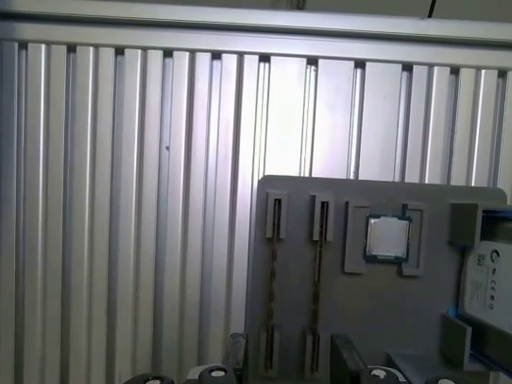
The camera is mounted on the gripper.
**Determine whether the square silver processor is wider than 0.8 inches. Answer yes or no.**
Yes.

